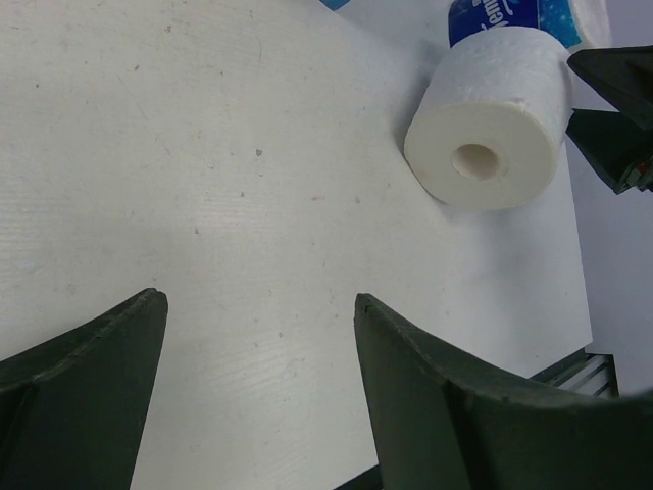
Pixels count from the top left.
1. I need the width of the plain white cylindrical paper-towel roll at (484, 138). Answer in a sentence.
Side to side, the width of the plain white cylindrical paper-towel roll at (484, 138) is about 10.2 cm.
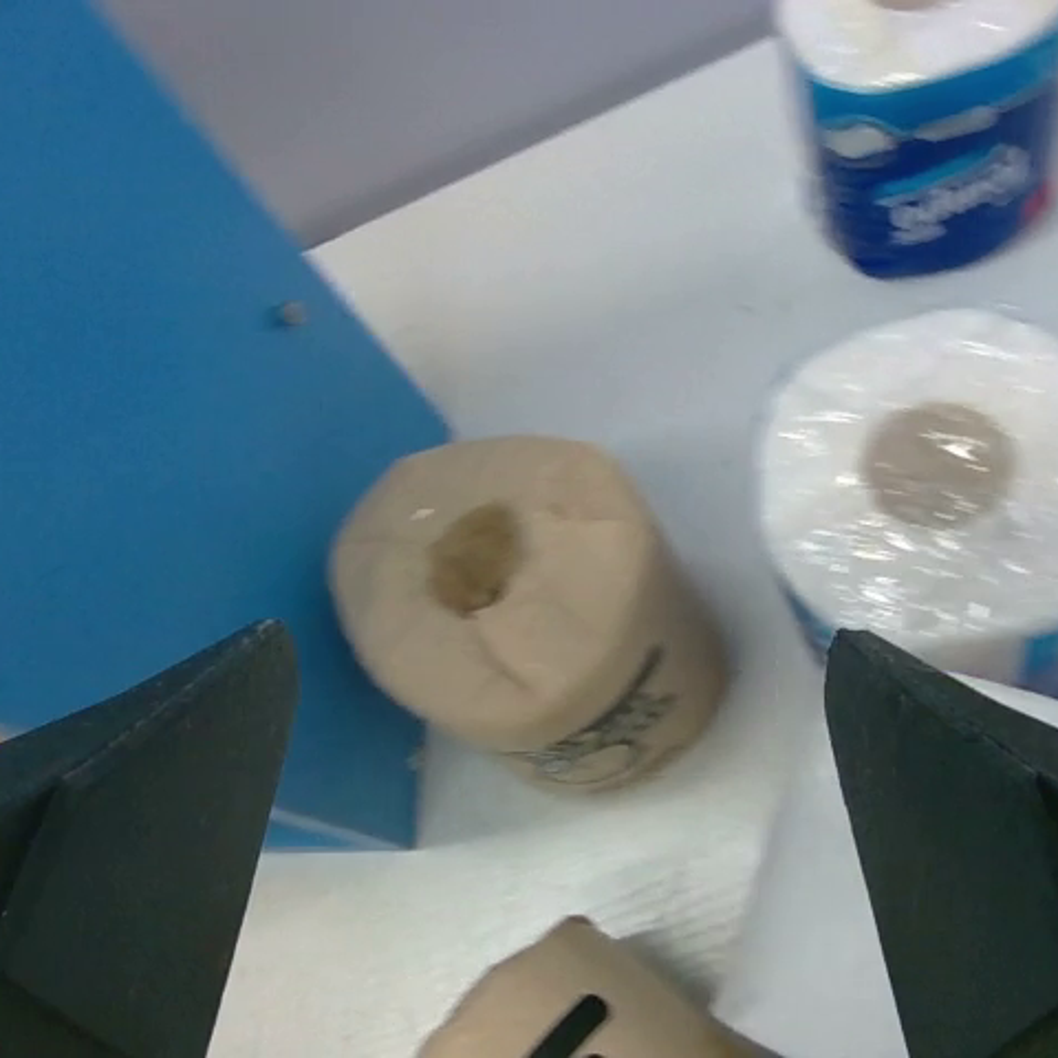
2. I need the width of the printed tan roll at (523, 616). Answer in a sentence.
Side to side, the width of the printed tan roll at (523, 616) is about 9.5 cm.
